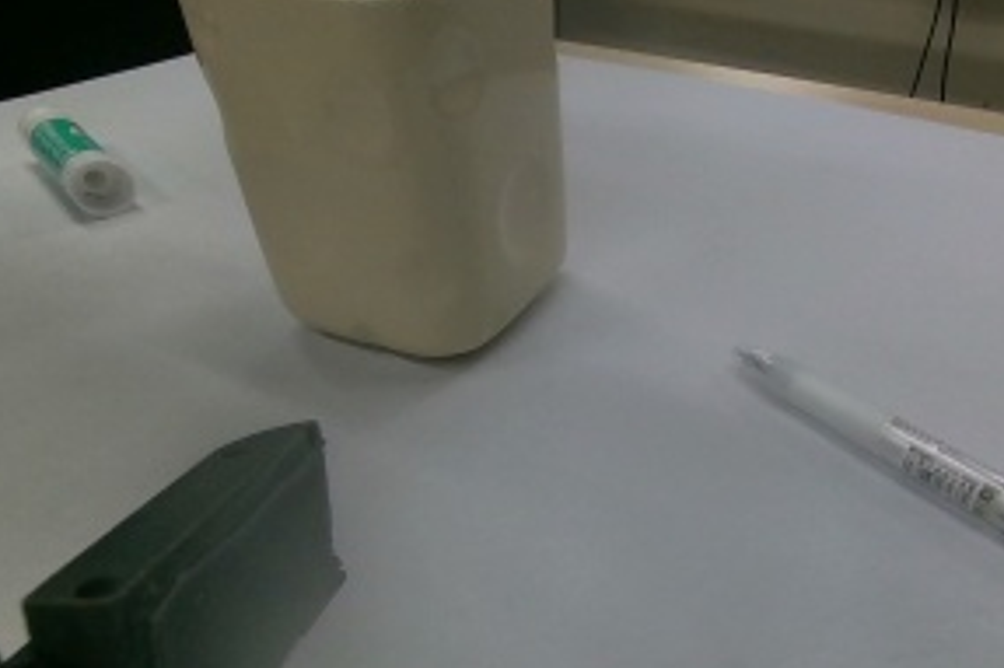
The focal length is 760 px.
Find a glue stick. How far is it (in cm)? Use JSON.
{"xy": [92, 180], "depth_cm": 32.4}
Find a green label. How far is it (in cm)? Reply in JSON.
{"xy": [57, 141], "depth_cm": 33.2}
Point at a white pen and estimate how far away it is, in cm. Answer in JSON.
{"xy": [977, 491], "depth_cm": 18.1}
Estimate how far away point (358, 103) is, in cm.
18.2
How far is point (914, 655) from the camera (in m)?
0.155
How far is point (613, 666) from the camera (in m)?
0.156
